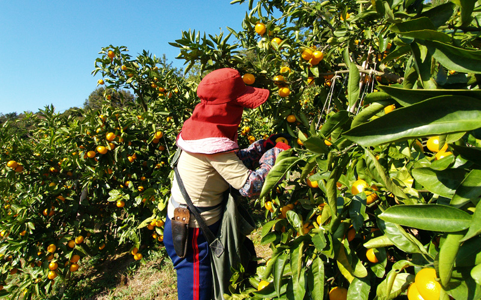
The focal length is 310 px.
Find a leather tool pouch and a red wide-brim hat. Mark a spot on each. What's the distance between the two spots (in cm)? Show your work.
Leather tool pouch: at (180, 230), depth ≈ 136.6 cm
Red wide-brim hat: at (219, 112), depth ≈ 130.1 cm
Gap in the image plane ≈ 53.4 cm
Depth gap = 136.6 - 130.1 = 6.5 cm
Straight-line distance = √(gap in the image plane² + depth gap²) = √(53.4² + 6.5²) = 53.8 cm
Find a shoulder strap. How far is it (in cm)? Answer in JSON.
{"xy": [194, 209], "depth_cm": 139.9}
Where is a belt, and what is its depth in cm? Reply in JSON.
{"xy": [197, 207], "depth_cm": 142.3}
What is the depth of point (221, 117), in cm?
131.8
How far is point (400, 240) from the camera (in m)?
0.745
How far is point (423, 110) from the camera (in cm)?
49.7
